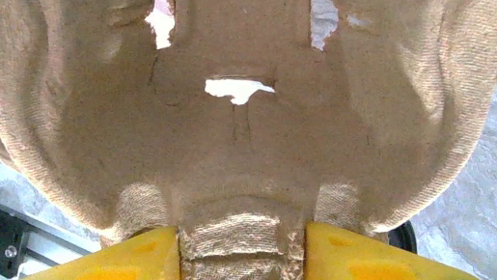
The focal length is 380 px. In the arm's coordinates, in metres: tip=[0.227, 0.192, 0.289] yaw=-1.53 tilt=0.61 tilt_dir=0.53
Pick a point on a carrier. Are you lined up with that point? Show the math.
Carrier: at (237, 52)
Spot straight below the gripper: (242, 243)
Error right in the image ≈ -0.003 m
Error up in the image ≈ 0.050 m
Image right, in the arm's axes = (cos(yaw), sin(yaw)) = (cos(-1.53), sin(-1.53)) = (0.041, -0.999)
Image up, in the arm's axes = (-sin(yaw), cos(yaw)) = (0.999, 0.041)
Move = error right × image right + error up × image up = -0.003 × (0.041, -0.999) + 0.050 × (0.999, 0.041) = (0.050, 0.005) m
New position = tip + move = (0.227, 0.192) + (0.050, 0.005) = (0.277, 0.197) m
Distance to move = √(0.050² + 0.005²) = 0.050 m
Lined up (within 0.02 m)? 0.050 ≥ 0.02, so no
